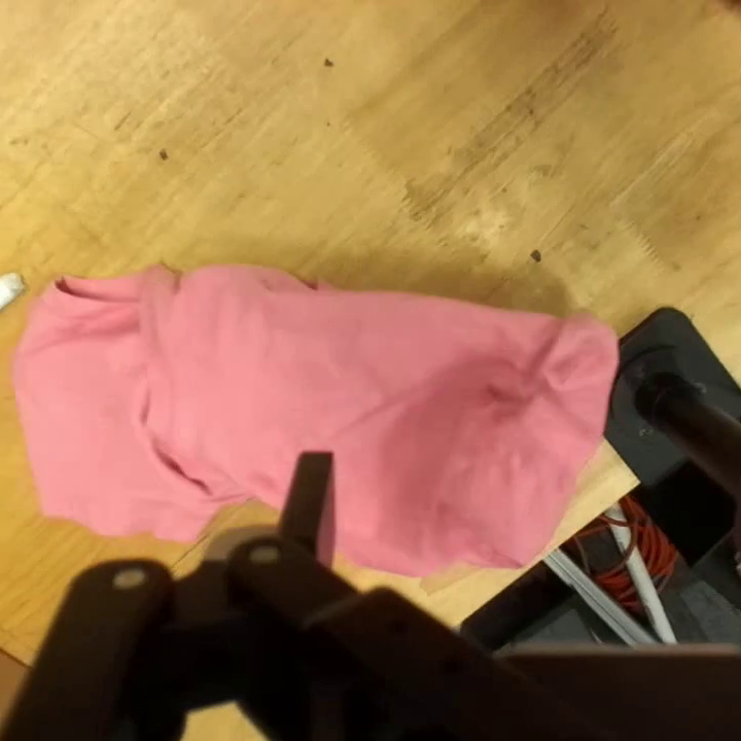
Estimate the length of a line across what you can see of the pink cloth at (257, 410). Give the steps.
Actual size ≈ 30.5 cm
Endpoints: (14, 379), (592, 454)
Apparent size = sqrt((592 - 14)^2 + (454 - 379)^2) = 583 px
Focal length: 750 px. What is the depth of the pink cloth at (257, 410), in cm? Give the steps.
Depth = focal length * actual size / apparent size = 750 * 30.5 / 583 = 39.2 cm
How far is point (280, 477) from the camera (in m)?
0.391
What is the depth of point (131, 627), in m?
0.097
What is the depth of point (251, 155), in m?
0.377
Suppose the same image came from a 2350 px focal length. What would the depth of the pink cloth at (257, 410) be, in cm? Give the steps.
Depth = focal length * actual size / apparent size = 2350 * 30.5 / 583 = 122.9 cm
